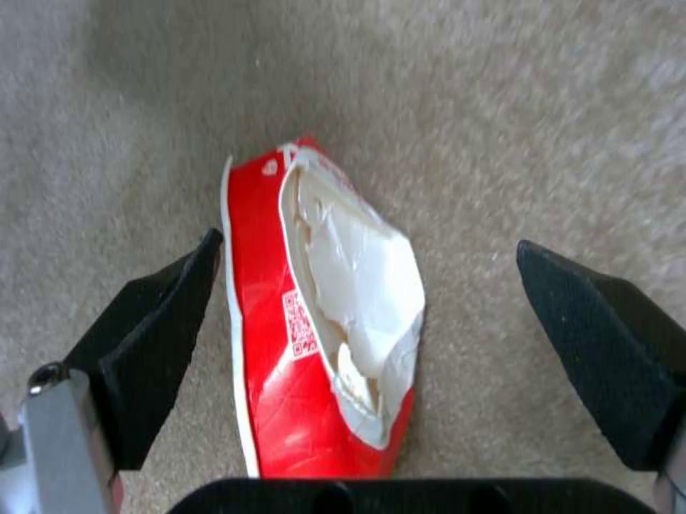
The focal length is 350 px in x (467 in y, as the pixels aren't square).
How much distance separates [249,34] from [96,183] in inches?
6.00

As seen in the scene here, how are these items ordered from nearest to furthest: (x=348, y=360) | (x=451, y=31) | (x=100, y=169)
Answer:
(x=348, y=360)
(x=451, y=31)
(x=100, y=169)

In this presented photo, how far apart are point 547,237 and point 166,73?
288 mm

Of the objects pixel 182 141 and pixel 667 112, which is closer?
pixel 667 112

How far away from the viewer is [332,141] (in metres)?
0.228

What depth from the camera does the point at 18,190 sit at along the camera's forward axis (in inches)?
11.54

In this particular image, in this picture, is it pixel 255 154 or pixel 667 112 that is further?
pixel 255 154

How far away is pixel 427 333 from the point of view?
19.3 centimetres

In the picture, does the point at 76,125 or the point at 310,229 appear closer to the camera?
the point at 310,229

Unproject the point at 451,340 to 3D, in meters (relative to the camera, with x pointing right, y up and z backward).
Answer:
(0.058, -0.034, -0.189)

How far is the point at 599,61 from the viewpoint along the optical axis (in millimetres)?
196

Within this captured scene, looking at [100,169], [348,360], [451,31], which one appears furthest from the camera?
[100,169]

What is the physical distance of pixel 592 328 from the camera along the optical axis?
88mm

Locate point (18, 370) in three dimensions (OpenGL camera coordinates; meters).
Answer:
(-0.248, -0.065, -0.261)

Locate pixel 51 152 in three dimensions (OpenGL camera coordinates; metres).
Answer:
(-0.249, 0.067, -0.293)

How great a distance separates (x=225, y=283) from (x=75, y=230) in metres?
0.143

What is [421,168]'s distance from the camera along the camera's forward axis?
8.25 inches

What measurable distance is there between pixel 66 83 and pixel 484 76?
34.3cm

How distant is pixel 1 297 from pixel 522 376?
0.381m

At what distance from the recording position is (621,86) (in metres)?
0.190

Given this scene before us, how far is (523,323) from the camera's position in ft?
0.597

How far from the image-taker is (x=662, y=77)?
18.6 cm

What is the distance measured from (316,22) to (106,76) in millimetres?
189
